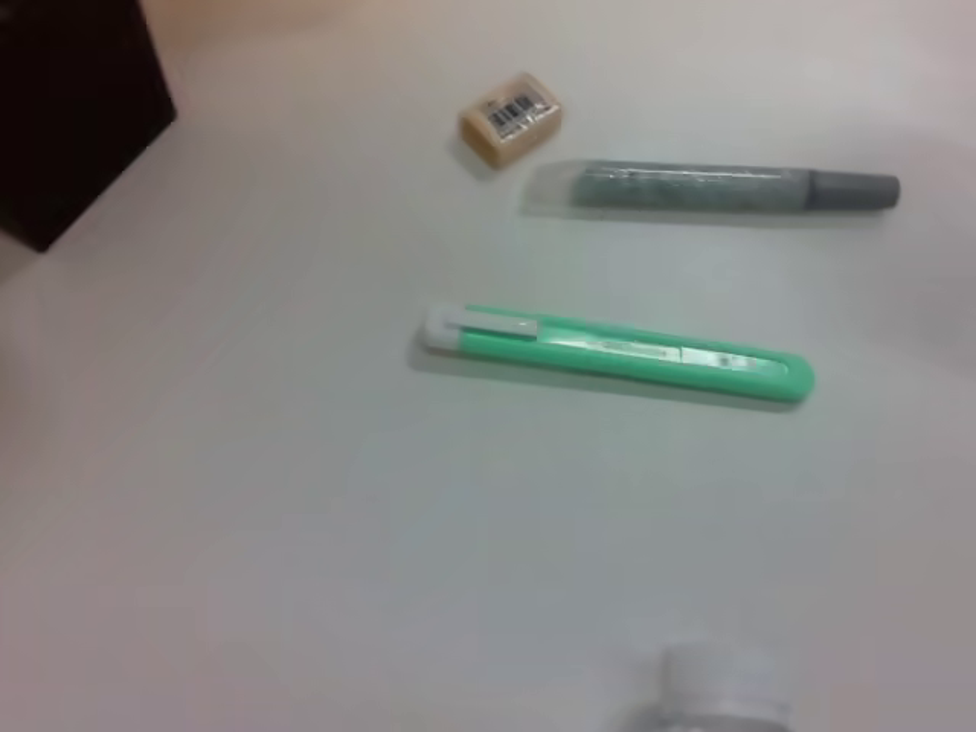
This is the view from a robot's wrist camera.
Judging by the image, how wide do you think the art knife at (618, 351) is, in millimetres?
About 17 mm

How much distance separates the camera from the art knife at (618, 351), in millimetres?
About 295 mm

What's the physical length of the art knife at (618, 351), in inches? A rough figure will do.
About 5 in

